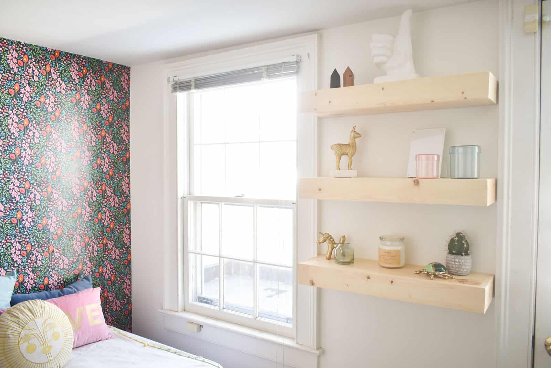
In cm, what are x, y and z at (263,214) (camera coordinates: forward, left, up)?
(260, 8, -21)

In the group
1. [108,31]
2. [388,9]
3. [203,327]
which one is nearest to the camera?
[388,9]

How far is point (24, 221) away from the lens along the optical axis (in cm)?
259

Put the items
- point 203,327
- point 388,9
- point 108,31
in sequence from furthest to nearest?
1. point 203,327
2. point 108,31
3. point 388,9

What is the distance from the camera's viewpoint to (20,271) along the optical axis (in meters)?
2.57

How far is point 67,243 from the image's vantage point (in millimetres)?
2836

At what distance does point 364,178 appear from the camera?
192 cm

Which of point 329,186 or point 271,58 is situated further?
point 271,58

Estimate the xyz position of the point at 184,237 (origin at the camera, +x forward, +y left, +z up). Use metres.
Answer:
(2.98, 0.70, -0.41)

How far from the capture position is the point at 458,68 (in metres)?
1.92

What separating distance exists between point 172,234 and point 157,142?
2.39 ft

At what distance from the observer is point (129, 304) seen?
327cm

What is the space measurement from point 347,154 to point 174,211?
58.9 inches

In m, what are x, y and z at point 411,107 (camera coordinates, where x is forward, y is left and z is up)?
(1.90, -0.66, 0.37)

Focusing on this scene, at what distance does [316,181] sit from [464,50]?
0.97 meters

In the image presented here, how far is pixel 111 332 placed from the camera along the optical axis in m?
2.75

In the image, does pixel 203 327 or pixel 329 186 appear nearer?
pixel 329 186

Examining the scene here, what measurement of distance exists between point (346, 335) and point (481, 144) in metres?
1.28

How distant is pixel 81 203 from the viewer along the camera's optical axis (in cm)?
293

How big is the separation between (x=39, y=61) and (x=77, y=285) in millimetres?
1583

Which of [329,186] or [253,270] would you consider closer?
[329,186]

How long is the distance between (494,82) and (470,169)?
399 millimetres

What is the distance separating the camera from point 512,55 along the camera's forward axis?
1746 millimetres
